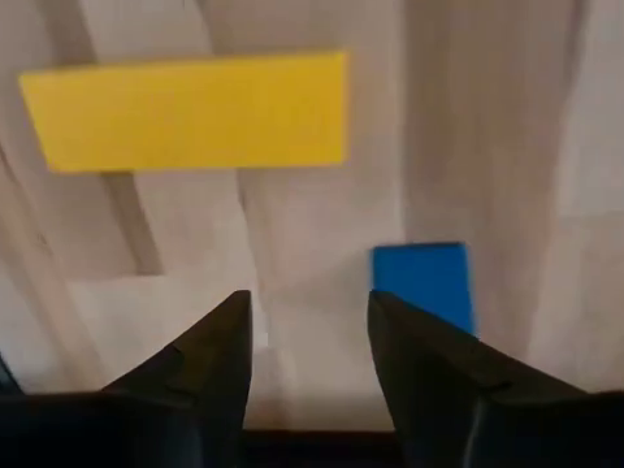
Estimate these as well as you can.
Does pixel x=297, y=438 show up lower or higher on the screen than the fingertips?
Lower.
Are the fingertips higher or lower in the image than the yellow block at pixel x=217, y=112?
Lower.
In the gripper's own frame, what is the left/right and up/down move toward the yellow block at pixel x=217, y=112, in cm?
Left: 2.7 centimeters, up: 4.7 centimeters.
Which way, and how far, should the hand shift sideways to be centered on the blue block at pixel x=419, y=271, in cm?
Right: 3.6 centimeters.
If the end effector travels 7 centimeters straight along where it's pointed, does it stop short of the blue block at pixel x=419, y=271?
No.
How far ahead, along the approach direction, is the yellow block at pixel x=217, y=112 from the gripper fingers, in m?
About 0.023 meters.
